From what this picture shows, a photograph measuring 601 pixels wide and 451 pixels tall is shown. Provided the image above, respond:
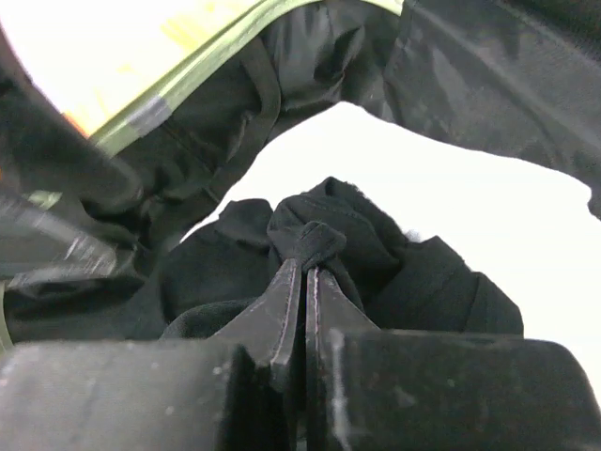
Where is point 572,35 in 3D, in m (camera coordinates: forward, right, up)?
(0.236, 0.162, 0.113)

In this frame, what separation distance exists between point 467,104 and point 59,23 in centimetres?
45.4

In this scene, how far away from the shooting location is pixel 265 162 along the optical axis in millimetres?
345

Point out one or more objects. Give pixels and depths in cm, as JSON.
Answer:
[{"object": "black garment", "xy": [308, 240], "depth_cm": 14.1}]

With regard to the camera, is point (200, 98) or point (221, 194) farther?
point (221, 194)

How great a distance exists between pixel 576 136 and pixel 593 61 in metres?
0.045

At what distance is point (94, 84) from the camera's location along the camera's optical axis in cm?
46.9

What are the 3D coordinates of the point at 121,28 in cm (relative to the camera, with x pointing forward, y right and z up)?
(49.4, -22.1, 24.3)

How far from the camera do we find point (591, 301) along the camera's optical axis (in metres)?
0.240

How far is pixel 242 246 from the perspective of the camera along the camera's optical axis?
256mm

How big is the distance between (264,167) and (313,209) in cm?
13.8

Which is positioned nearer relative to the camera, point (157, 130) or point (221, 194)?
point (157, 130)

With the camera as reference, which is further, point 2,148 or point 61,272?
point 2,148

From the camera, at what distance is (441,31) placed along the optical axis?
0.275m

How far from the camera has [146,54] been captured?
465 mm

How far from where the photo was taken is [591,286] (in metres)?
0.235

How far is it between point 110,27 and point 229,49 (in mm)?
266

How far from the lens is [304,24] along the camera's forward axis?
33.2 cm
